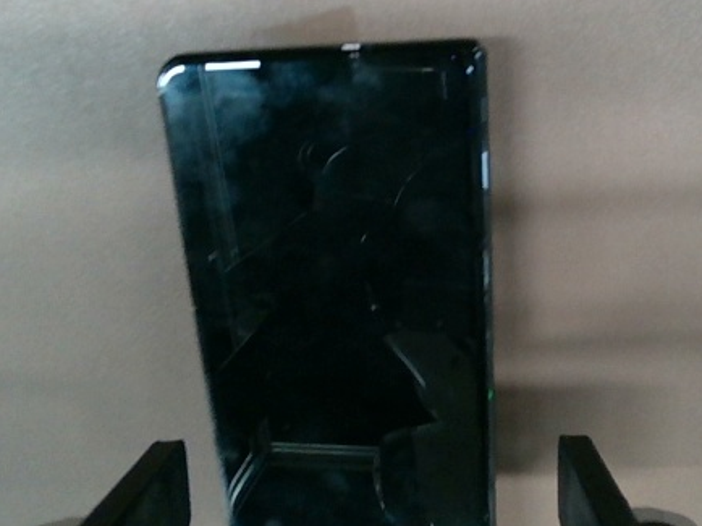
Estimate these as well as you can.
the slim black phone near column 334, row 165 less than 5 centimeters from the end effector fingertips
No
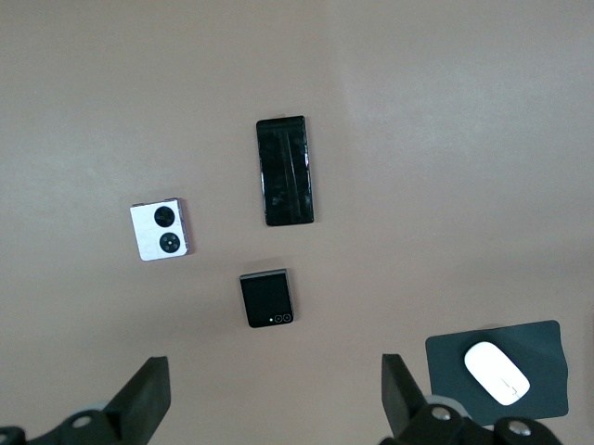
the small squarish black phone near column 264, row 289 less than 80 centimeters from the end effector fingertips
Yes
